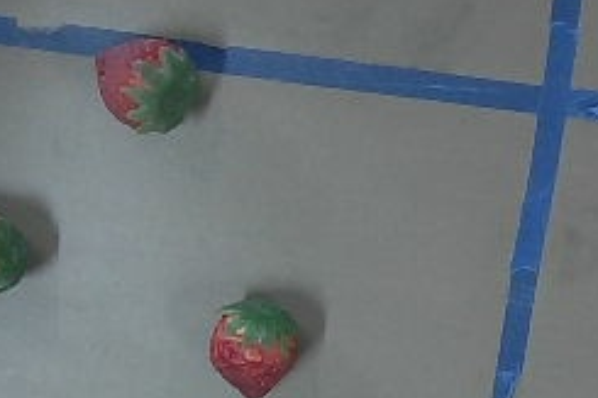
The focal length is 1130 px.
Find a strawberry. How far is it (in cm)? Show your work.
Position in the image: (257, 343)
Edges: (221, 375), (285, 311)
Span in pixels = √((285 - 221)² + (375 - 311)²) = 91 px
Real span ≈ 3.2 cm
Depth = focal length · real span / span in pixels = 1130 · 3.2 / 91 = 39.7 cm
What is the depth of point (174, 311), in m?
0.42
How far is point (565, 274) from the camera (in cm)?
41.4
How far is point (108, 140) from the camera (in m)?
0.40
